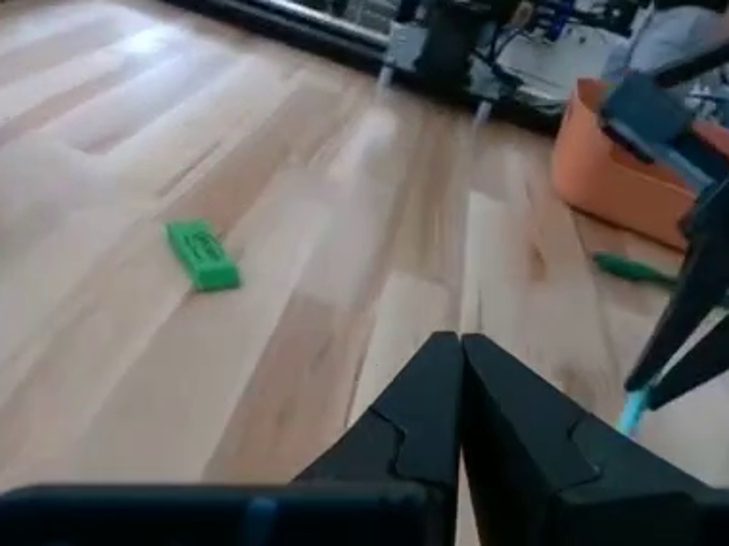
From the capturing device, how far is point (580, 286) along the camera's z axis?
1.304 feet

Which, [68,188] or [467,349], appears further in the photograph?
[68,188]

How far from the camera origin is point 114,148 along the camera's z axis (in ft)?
1.237

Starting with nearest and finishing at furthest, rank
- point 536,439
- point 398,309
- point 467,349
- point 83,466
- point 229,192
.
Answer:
point 536,439
point 467,349
point 83,466
point 398,309
point 229,192

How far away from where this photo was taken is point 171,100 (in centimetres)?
45.6

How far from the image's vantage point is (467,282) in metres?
0.364

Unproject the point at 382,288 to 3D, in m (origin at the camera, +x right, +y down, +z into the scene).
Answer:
(0.010, 0.008, 0.335)

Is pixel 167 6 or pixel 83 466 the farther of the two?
pixel 167 6

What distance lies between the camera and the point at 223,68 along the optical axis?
53.5cm

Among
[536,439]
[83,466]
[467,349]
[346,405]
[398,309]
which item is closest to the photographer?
[536,439]

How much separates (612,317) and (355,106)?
29.8cm

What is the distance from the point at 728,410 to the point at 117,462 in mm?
305

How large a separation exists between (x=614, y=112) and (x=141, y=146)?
0.275 metres

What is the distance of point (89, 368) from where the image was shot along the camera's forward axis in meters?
0.240

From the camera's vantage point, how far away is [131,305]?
27.3 centimetres

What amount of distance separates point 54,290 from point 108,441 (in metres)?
0.083

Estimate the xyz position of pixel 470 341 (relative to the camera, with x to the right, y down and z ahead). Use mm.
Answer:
(17, 11, 100)

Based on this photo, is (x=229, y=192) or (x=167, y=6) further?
(x=167, y=6)

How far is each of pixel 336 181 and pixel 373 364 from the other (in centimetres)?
17.5

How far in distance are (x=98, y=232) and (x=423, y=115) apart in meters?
0.356

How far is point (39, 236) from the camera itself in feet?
0.963

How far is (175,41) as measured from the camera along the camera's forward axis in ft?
1.838

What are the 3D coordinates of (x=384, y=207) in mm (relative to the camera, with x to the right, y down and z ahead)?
(14, -43, 410)
